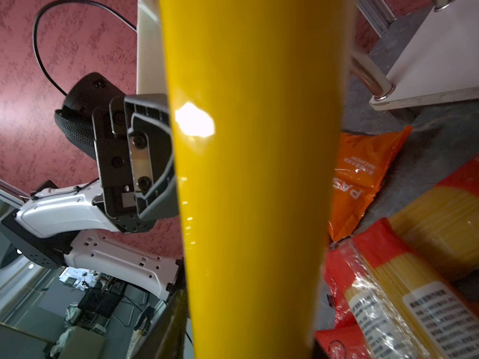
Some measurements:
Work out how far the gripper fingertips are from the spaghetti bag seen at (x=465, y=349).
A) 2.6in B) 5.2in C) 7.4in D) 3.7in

C

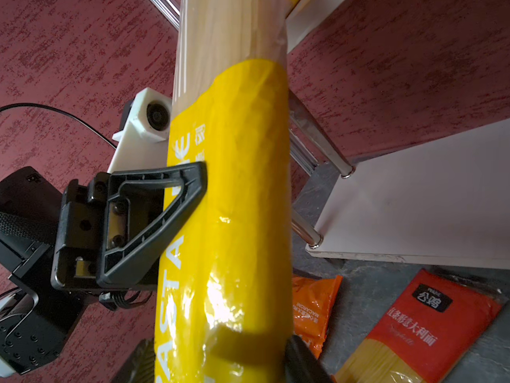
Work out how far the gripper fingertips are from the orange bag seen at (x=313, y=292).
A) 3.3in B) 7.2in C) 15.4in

C

